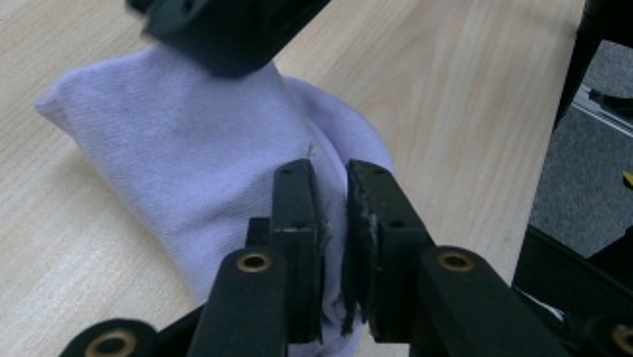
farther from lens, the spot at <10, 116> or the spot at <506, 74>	the spot at <506, 74>
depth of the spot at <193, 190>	9 centimetres
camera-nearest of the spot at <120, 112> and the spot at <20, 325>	the spot at <120, 112>
